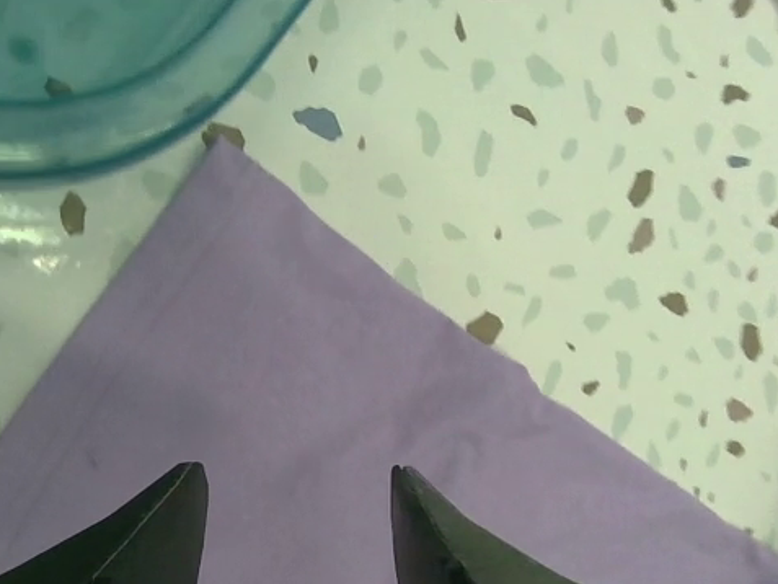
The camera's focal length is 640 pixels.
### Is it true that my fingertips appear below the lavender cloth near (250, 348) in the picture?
Yes.

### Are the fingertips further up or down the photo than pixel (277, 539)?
Up.

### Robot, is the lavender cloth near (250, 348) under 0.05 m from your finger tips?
No.

